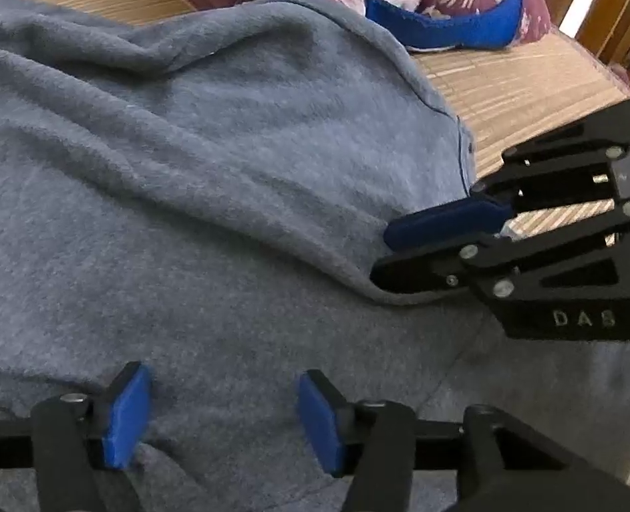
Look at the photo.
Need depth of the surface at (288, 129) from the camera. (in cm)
Roughly 23 cm.
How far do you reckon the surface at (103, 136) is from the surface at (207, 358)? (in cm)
Roughly 10 cm.
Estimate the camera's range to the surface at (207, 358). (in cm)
Roughly 15 cm.
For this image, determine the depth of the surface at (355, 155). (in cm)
Roughly 24 cm.
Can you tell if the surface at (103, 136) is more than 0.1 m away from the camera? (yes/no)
Yes.
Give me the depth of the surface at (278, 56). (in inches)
Roughly 9 in.
